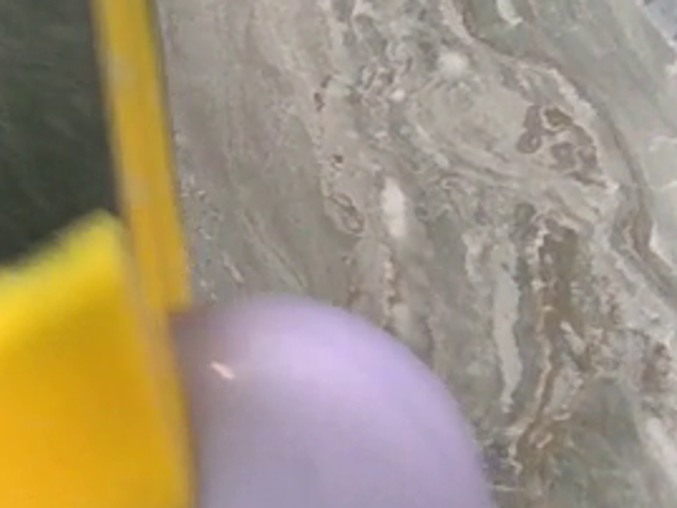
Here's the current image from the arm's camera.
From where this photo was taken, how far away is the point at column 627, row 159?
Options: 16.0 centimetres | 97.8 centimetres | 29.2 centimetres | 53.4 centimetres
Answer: 53.4 centimetres
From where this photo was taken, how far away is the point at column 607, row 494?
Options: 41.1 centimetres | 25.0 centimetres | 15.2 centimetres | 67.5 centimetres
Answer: 41.1 centimetres
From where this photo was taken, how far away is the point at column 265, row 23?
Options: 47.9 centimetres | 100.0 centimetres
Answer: 47.9 centimetres
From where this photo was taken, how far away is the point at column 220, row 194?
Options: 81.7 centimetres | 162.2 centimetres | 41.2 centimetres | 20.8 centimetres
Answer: 41.2 centimetres
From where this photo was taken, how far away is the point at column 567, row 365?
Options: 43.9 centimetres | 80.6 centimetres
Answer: 43.9 centimetres
